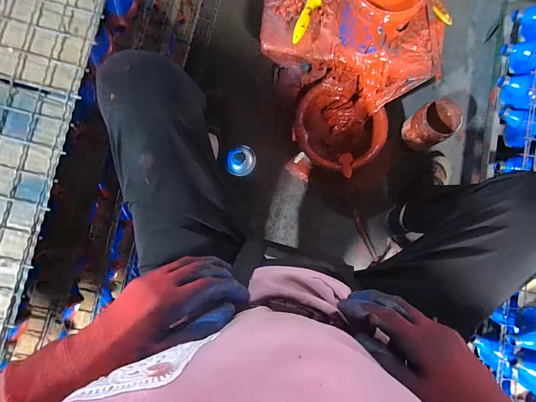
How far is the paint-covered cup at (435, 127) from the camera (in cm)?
74.2
